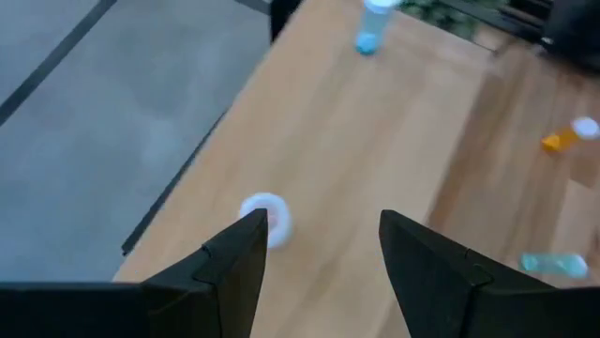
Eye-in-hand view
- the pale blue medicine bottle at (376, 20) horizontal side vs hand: right
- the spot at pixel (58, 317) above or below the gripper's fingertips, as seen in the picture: below
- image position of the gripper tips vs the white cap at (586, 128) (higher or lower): lower
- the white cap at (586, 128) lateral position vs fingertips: 0.342 m to the right
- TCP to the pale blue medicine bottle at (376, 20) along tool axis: 0.194 m
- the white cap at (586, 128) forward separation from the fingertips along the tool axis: 0.274 m
